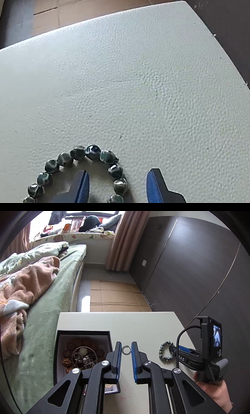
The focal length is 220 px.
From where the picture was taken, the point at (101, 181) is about 12.4 centimetres away.
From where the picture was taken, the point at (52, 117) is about 14.8 centimetres away.
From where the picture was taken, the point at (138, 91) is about 15.3 centimetres away.
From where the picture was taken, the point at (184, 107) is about 14.4 centimetres away.
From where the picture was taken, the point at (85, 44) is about 18.2 centimetres away.
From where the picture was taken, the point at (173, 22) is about 18.8 centimetres away.
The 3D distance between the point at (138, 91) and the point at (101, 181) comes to 6.7 centimetres.
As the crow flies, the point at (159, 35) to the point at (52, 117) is 11.1 centimetres.
